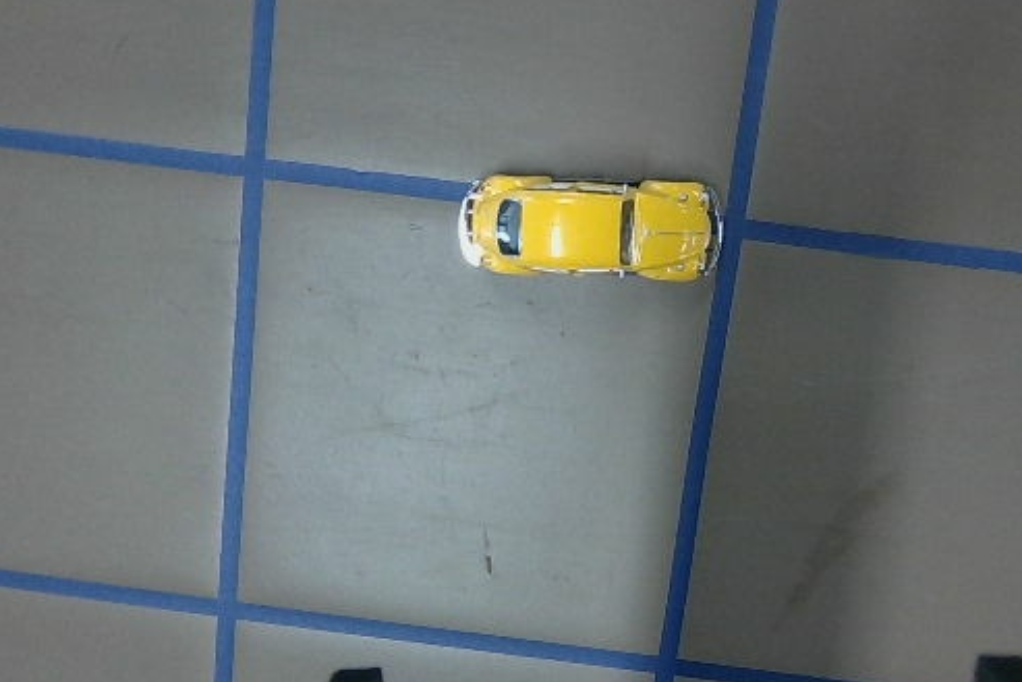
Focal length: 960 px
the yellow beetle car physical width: 43 mm
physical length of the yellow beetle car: 127 mm
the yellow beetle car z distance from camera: 438 mm
